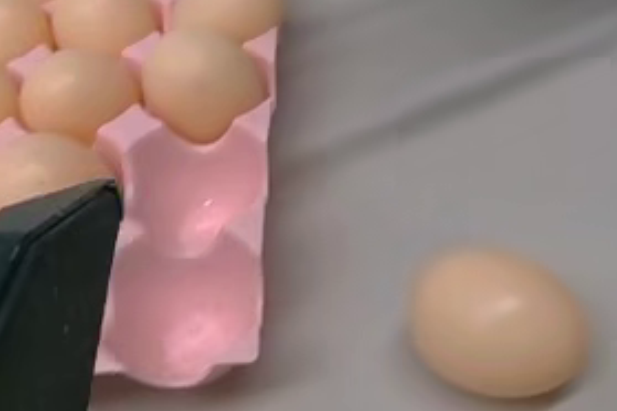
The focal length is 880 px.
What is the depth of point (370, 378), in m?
0.234
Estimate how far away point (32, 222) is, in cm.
8.2
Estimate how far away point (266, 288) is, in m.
0.268
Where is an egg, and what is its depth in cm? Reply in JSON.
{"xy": [496, 323], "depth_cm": 21.8}
